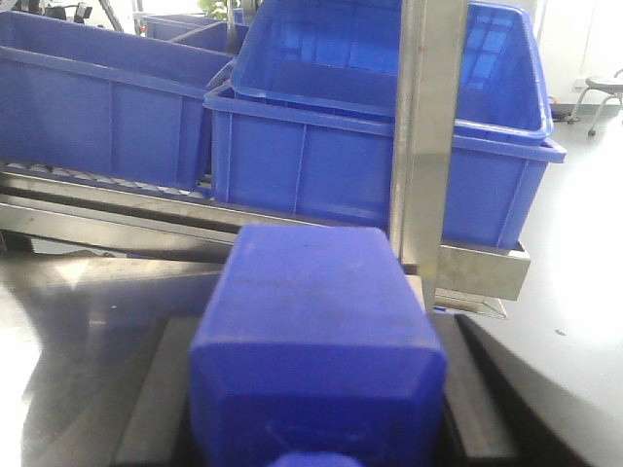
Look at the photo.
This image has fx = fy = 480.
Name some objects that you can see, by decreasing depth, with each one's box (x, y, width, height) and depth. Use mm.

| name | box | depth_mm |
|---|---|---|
| blue plastic bin | [170, 21, 79, 32] | 1111 |
| blue plastic bin | [232, 0, 321, 146] | 874 |
| blue plastic bin | [0, 12, 231, 178] | 694 |
| metal shelving rack | [0, 0, 530, 309] | 657 |
| blue plastic bin | [205, 85, 361, 164] | 655 |

